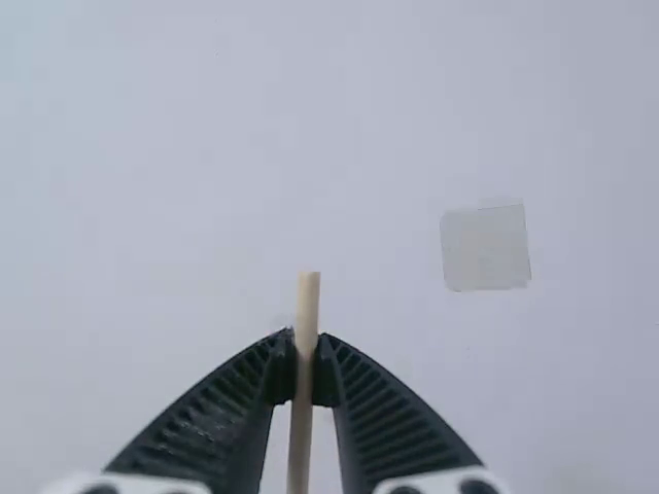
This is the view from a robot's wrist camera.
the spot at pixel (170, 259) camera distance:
38.6 centimeters
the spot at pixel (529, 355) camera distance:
31.9 centimeters
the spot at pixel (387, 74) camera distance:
33.9 centimeters
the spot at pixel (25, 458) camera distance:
43.6 centimeters
